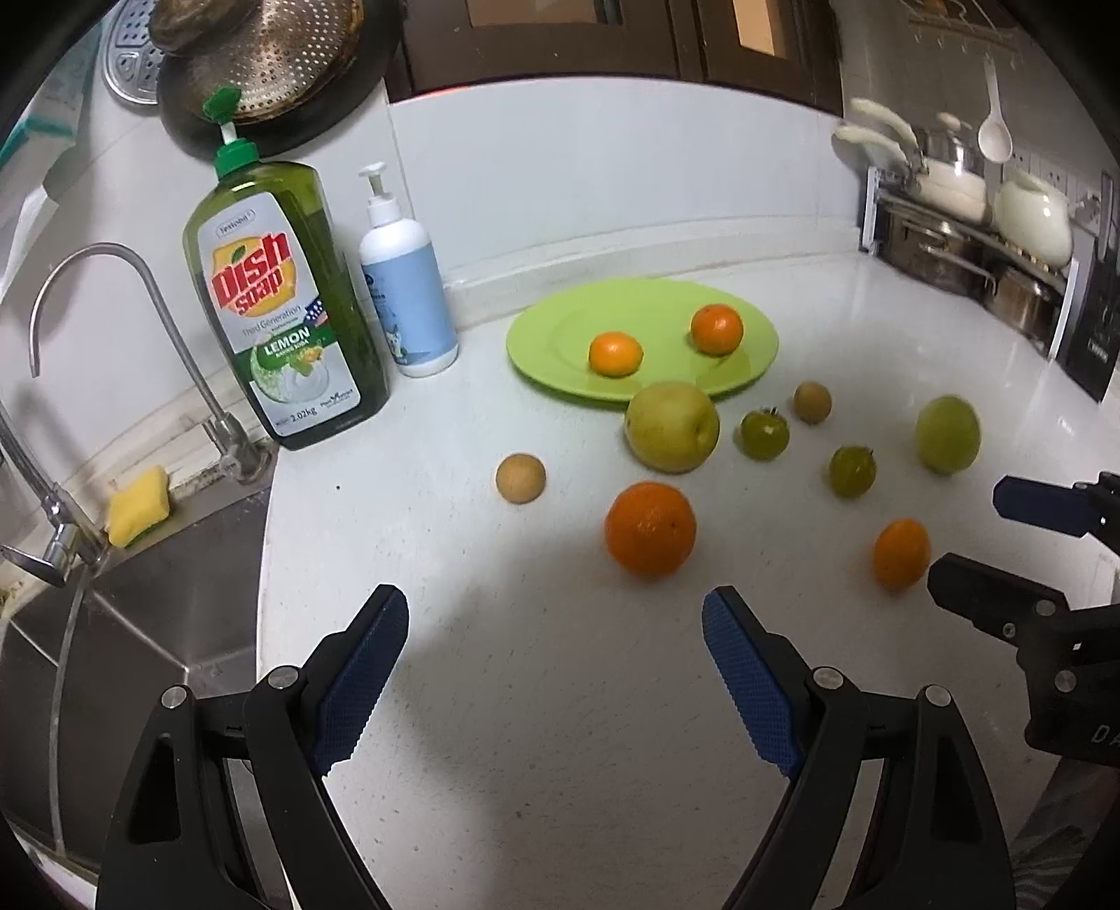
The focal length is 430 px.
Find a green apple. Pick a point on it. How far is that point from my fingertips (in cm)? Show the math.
Where the fingertips would meet: pixel (554, 587), depth ~ 13.1 cm
Green apple: pixel (670, 418), depth ~ 20.7 cm
Forward = object depth - fingertip depth = 20.7 - 13.1 = 7.6 cm
Right of the fingertips ~ 5.8 cm
Down from the fingertips ~ -6.3 cm
Distance = sqrt(forward**2 + right**2 + down**2) = sqrt(7.6**2 + 5.8**2 + (-6.3)**2) = 11.4 cm
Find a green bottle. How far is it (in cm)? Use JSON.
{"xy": [266, 263], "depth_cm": 20.9}
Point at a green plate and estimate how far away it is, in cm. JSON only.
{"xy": [550, 336], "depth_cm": 34.9}
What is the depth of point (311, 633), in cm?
18.6
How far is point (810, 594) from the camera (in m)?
0.168
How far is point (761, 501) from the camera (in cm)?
21.1
